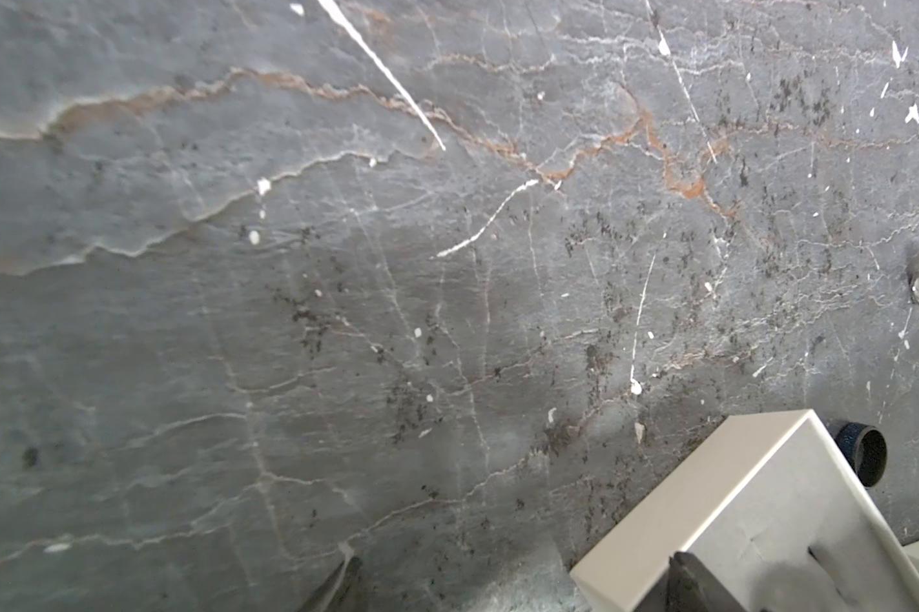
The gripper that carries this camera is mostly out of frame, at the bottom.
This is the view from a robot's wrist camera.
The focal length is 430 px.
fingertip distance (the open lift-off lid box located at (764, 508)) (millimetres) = 61
